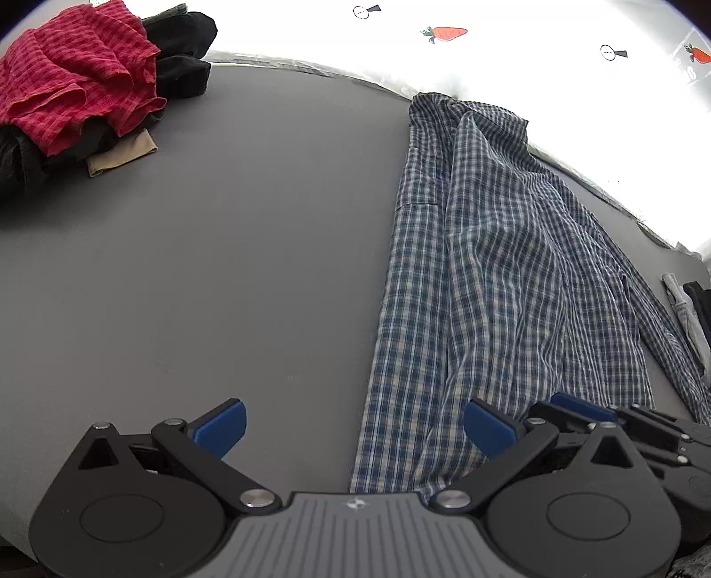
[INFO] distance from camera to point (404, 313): 25cm
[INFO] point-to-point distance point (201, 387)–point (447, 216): 25cm
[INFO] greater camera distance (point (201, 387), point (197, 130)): point (197, 130)
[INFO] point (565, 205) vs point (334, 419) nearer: point (334, 419)
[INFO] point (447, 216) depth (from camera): 30cm
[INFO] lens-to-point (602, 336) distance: 31cm
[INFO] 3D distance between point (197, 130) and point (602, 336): 54cm
